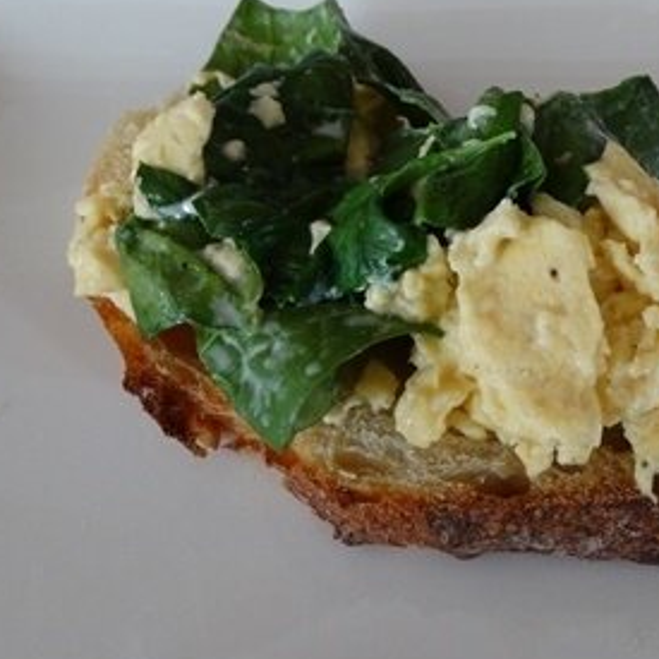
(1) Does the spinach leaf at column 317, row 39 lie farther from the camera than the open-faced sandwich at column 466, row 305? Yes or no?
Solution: yes
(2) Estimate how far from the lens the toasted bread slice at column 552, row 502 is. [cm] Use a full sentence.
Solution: From where the picture was taken, the toasted bread slice at column 552, row 502 is about 36.1 centimetres away.
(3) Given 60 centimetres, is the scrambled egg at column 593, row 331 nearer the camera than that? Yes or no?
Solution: yes
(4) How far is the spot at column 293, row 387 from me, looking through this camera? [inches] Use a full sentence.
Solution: The spot at column 293, row 387 is at a depth of 14.0 inches.
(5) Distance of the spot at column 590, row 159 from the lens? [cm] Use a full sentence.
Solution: The spot at column 590, row 159 sits 36.0 centimetres from the camera.
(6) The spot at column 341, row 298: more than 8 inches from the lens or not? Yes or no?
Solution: yes
